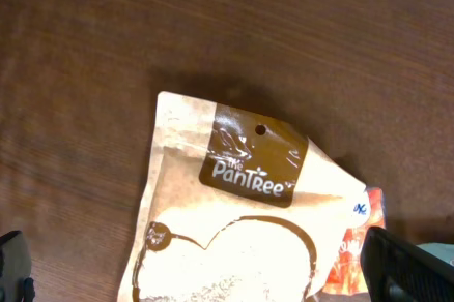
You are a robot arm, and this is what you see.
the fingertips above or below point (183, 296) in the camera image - above
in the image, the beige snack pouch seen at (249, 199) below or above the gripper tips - above
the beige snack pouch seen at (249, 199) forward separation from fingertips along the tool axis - 12.7 cm
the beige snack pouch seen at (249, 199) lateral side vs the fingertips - right
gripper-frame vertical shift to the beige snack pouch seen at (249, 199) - down: 8.2 cm
